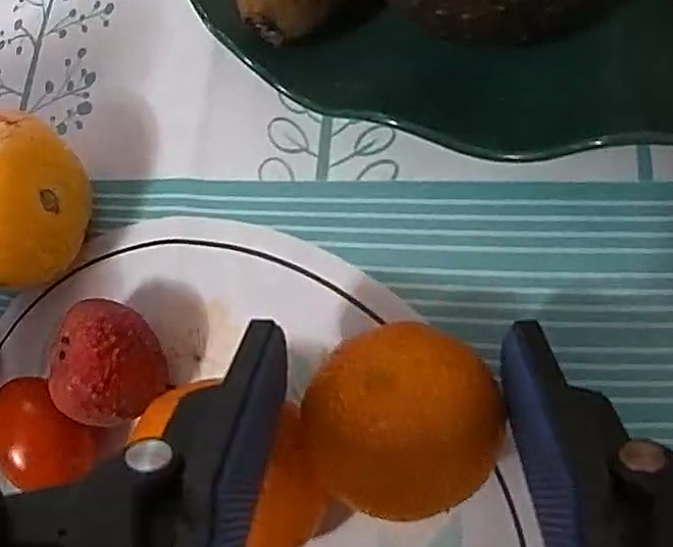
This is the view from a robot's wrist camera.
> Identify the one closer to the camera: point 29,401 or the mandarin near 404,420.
the mandarin near 404,420
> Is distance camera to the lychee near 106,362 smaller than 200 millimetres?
yes
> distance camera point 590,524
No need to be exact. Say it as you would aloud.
seventy-one millimetres
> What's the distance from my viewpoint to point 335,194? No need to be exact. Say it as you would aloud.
one hundred fifty-nine millimetres
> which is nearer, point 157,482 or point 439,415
point 157,482
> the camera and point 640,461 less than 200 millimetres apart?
yes
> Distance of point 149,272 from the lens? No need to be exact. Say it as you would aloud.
one hundred seventy-five millimetres
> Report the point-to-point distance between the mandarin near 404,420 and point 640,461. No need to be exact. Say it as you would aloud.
forty-three millimetres
